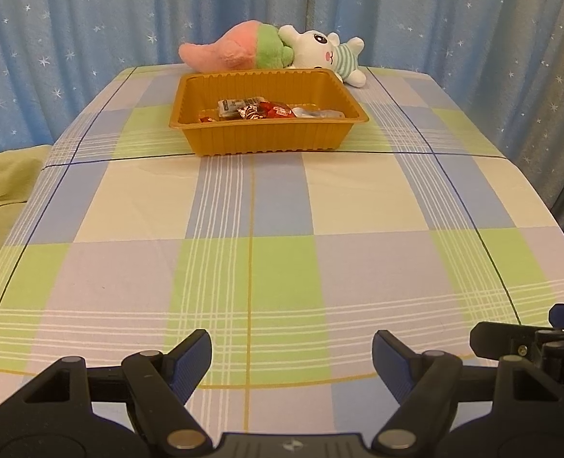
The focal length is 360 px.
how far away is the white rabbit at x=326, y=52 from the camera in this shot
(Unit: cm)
66.2cm.
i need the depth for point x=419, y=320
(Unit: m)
0.333m.
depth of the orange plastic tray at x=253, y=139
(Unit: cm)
49.5cm.
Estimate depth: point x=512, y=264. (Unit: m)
0.385m.
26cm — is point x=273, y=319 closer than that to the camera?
No.
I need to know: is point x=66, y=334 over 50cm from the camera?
No.
